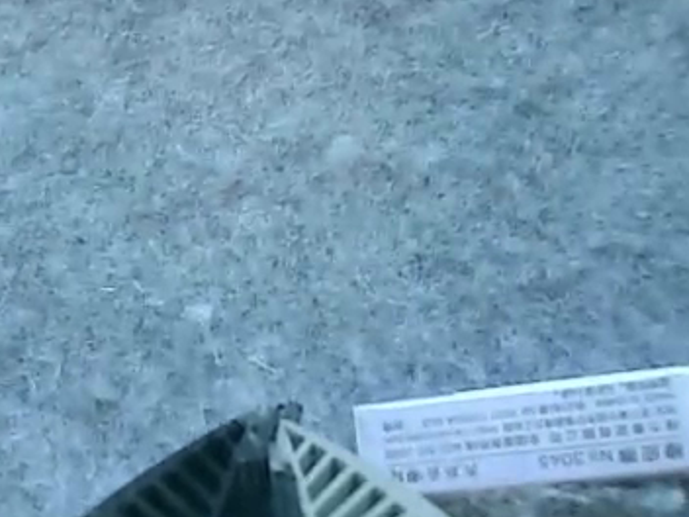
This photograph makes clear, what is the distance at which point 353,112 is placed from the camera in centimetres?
17.5

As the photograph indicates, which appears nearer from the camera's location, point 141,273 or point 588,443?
point 588,443

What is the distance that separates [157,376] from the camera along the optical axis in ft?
0.557

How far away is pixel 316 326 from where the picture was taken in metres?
0.165

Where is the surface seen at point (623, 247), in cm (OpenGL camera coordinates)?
(4.8, 0.2, -15.6)

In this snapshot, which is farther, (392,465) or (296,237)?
(296,237)

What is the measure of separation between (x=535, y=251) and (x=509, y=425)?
0.117ft

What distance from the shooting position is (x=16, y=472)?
171 mm

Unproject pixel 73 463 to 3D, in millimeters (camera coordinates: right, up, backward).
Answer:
(-53, -40, -169)

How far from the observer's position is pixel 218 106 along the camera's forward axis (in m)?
0.182

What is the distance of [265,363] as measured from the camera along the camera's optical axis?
0.165 m

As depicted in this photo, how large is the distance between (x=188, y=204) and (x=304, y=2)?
4.8 centimetres

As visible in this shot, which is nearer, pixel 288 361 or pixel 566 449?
pixel 566 449

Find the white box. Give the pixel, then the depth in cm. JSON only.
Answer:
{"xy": [562, 427], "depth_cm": 13.6}

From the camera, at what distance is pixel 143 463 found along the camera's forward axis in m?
0.166

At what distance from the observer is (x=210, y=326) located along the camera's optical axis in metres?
0.170

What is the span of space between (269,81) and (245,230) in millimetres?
32

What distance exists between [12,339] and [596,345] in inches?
4.50
